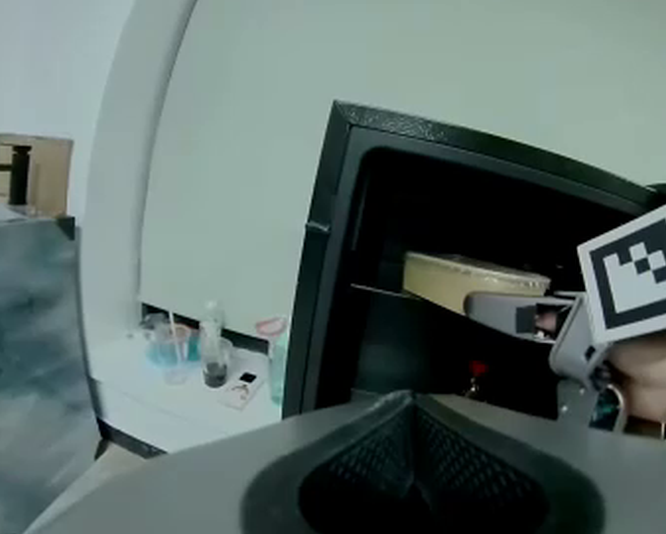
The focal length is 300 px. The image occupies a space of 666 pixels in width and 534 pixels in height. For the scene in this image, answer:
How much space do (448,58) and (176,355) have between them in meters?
1.159

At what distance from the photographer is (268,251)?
2.801 feet

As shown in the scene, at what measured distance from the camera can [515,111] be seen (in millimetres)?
640

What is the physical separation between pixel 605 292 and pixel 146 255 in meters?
1.131

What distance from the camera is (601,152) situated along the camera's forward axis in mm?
604

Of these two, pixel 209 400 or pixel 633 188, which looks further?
pixel 209 400

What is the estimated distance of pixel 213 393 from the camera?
83.0cm

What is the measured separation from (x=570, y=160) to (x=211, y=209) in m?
0.878

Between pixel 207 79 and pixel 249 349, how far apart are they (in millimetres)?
860

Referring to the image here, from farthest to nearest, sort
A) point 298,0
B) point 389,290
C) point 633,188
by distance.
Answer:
point 298,0 → point 389,290 → point 633,188

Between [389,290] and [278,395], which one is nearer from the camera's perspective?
[389,290]

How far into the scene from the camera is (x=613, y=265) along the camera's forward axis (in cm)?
12.3

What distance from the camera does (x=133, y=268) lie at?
0.946 m

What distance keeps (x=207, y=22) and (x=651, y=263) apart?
1.152 m

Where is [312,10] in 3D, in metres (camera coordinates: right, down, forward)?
(-0.094, -0.723, 0.693)

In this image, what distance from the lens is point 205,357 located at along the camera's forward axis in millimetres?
873

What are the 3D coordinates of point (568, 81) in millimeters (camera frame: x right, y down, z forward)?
(647, -535, 584)

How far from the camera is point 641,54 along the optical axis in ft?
1.610

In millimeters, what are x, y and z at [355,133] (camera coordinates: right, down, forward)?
(16, -112, 235)

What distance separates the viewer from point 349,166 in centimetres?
24.3

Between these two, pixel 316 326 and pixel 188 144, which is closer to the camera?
pixel 316 326

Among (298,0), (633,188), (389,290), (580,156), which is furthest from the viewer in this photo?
(298,0)

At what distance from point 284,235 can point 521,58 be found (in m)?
0.838
